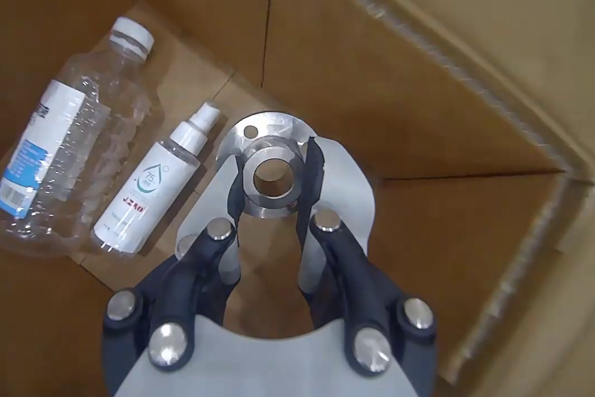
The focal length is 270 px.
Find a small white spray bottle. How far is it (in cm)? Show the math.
Position in the image: (164, 171)
Edge pixels: (139, 164), (179, 193)
Size in pixels = sqrt((179 - 139)**2 + (193 - 164)**2) = 49 px
Real size ~ 3.6 cm
Distance from the camera = focal length * real size / size in pixels = 270 * 3.6 / 49 = 19.8 cm
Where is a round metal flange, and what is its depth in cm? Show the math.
Position in the image: (259, 138)
Edge pixels: (248, 213), (274, 112)
Size in pixels = sqrt((274 - 248)**2 + (213 - 112)**2) = 104 px
Real size ~ 5.1 cm
Distance from the camera = focal length * real size / size in pixels = 270 * 5.1 / 104 = 13.2 cm
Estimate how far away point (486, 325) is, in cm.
9.3
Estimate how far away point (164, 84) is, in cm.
23.6
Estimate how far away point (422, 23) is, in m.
0.09
